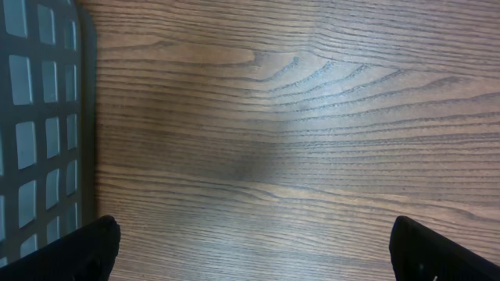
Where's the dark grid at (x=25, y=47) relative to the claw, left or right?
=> left
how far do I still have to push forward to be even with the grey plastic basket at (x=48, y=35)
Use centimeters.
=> about 9.7 centimeters
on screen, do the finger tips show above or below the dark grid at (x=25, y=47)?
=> below
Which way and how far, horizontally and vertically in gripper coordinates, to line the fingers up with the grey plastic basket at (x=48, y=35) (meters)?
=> 0.125 meters to the left; 0.063 meters up
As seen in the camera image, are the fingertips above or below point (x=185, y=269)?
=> above
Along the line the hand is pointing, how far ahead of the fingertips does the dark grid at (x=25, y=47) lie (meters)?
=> about 0.075 meters
